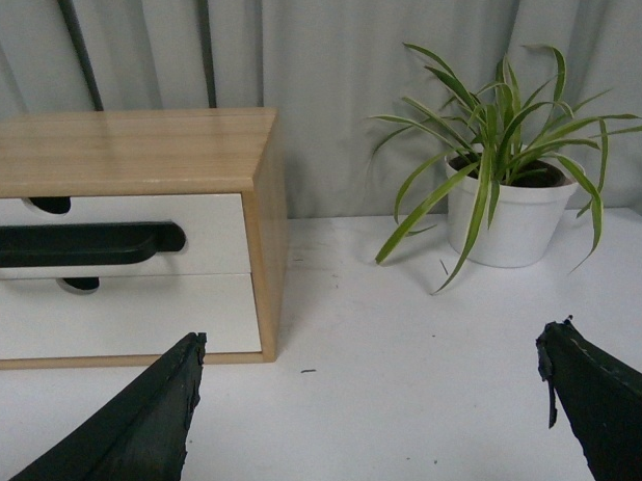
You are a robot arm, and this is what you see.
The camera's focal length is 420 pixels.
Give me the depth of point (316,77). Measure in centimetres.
The camera is 58.2 centimetres from point (316,77).
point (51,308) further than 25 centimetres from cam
Yep
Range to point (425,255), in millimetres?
About 603 millimetres.
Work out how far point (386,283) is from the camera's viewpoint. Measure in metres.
Depth: 0.550 metres.
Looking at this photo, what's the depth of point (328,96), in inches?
Estimated at 23.5 inches.
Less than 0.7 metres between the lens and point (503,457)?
Yep
